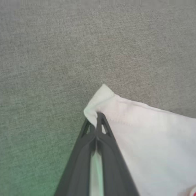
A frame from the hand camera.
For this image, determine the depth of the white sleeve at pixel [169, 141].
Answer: It's roughly 12.2 cm from the lens.
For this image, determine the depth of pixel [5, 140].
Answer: It's roughly 10.2 cm from the lens.
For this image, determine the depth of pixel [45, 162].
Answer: It's roughly 10.5 cm from the lens.
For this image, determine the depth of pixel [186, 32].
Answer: It's roughly 14.9 cm from the lens.
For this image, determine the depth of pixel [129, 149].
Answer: It's roughly 11.4 cm from the lens.
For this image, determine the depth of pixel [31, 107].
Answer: It's roughly 10.8 cm from the lens.
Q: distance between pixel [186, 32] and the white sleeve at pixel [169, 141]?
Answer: Around 12.3 cm.
